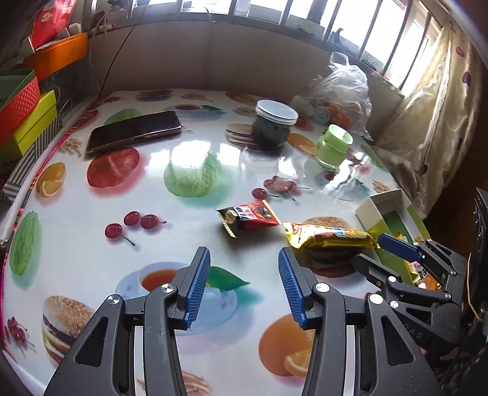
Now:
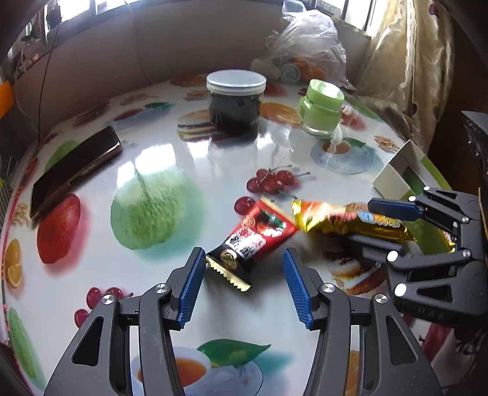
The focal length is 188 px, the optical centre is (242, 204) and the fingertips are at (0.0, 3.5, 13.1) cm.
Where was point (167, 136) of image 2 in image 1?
[217, 135]
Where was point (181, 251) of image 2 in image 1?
[210, 206]
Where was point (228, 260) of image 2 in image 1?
[230, 216]
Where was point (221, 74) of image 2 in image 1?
[267, 102]
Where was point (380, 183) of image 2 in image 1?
[361, 212]
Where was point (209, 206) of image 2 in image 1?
[236, 185]
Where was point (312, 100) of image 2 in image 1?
[327, 139]
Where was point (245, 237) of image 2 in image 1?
[245, 211]
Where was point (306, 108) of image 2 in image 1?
[321, 144]
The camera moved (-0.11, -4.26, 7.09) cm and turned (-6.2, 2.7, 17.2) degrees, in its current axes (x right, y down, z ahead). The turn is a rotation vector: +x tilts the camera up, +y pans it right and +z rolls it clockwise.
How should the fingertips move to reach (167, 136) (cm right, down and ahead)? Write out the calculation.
Match in image 1: (217, 135)
Lens distortion: too large to triangulate
Depth by eye ~ 20.0 cm
Right of the camera ~ -8.9 cm
Down from the camera ~ -8.1 cm
Offset = (right, down, depth) - fingertips = (-8.9, -8.1, 20.0) - (0.0, 3.5, 13.1) = (-8.9, -11.6, 6.9) cm
Between the fingers? no
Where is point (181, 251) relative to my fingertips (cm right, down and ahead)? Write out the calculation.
Match in image 1: (210, 206)
Lens distortion: small
Without the rotation = (210, 206) rotated by (6.2, -2.7, -17.2) degrees = (200, 197)
Shift in y = 197 - 251 = -54 px
Pixels from centre = 197 - 204 = -7 px
Depth = (focal length * move down - pixels from centre * move ahead) / shift = (188 * (-4.26) - (-7) * 7.09) / (-54) = (-800.88 - (-49.63)) / (-54) = -751.25 / (-54) = 13.9 cm
Right of the camera ~ -4.8 cm
Down from the camera ~ 3.7 cm
Offset = (right, down, depth) - fingertips = (-4.8, 3.7, 13.9) - (0.0, 3.5, 13.1) = (-4.8, 0.2, 0.8) cm
Between the fingers? maybe
